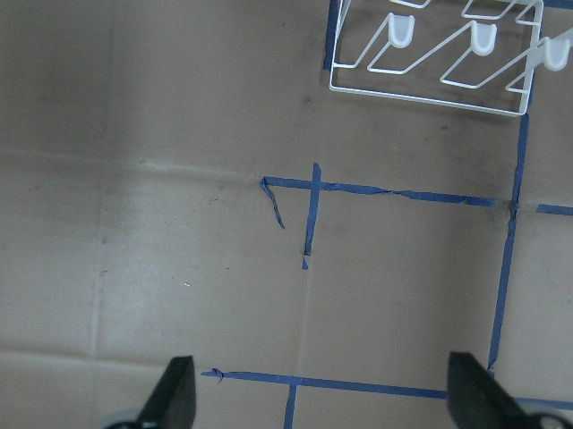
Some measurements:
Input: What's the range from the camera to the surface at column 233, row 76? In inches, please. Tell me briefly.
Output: In this image, the depth of the surface at column 233, row 76 is roughly 19.1in.
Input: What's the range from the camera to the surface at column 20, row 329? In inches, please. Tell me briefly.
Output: In this image, the depth of the surface at column 20, row 329 is roughly 19.9in.
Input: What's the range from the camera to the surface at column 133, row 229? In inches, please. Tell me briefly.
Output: In this image, the depth of the surface at column 133, row 229 is roughly 19.5in.
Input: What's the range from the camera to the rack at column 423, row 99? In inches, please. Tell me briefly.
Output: In this image, the depth of the rack at column 423, row 99 is roughly 19.0in.
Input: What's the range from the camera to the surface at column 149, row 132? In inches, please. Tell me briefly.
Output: In this image, the depth of the surface at column 149, row 132 is roughly 19.3in.
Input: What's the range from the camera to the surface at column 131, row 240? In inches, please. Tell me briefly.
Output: In this image, the depth of the surface at column 131, row 240 is roughly 19.6in.
